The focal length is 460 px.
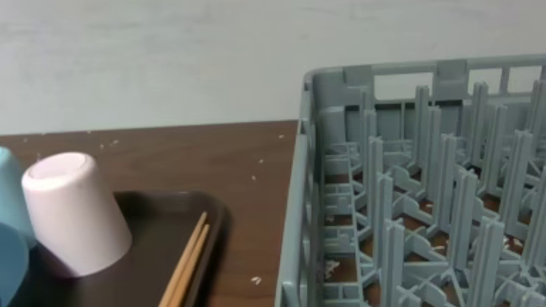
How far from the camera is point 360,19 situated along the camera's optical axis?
21.63 inches

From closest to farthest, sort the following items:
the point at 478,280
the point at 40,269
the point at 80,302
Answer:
the point at 478,280 → the point at 80,302 → the point at 40,269

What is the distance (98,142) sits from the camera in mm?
619

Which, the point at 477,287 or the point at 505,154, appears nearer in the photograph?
the point at 477,287

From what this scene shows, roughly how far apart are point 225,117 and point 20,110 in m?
0.29

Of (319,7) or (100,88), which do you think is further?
(100,88)

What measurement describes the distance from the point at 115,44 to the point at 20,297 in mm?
380

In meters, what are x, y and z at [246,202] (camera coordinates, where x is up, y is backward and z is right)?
(-0.048, -0.449, -0.025)

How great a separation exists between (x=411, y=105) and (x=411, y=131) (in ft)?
0.09

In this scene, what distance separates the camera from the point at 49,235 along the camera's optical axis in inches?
14.23

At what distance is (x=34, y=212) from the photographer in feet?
1.16

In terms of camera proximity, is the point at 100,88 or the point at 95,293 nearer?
the point at 95,293

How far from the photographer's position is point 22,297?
0.30 metres

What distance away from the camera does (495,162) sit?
41.7 centimetres

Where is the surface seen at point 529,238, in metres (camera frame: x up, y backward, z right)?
(-0.056, -0.299, 0.172)

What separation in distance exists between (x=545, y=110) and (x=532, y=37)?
0.525 ft

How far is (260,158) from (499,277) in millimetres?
292

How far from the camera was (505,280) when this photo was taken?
29.5 cm

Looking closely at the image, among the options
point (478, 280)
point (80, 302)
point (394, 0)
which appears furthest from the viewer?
point (394, 0)

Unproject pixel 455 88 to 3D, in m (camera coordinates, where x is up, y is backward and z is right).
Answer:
(0.063, -0.447, 0.178)

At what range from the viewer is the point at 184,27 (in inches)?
22.77

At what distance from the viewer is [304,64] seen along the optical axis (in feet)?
1.91

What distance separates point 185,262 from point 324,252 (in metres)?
0.11
